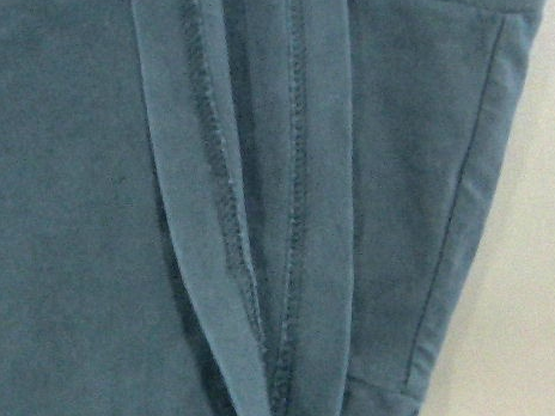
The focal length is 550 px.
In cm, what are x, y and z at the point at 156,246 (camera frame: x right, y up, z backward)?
(-3.7, -1.2, -16.9)

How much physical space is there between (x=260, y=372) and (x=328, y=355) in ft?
0.071

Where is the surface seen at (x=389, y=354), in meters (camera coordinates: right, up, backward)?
(0.035, -0.046, -0.180)

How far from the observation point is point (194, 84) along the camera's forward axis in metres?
0.169

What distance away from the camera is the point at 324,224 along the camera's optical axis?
17.6 centimetres

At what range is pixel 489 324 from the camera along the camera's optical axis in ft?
0.633

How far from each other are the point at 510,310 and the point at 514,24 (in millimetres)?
95

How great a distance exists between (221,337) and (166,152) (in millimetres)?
59

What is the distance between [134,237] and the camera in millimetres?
168

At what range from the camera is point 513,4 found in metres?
0.179

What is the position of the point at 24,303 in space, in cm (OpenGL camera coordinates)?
(-7.4, -2.8, -16.0)

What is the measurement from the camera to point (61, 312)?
0.533 feet

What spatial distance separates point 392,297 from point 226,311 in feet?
0.178

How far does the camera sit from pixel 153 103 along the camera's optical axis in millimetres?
168

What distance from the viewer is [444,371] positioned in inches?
7.49

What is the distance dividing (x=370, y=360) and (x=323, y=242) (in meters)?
0.040

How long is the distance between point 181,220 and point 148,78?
45 mm

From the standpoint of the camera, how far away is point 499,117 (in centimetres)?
18.2

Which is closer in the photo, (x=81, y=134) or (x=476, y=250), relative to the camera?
(x=81, y=134)
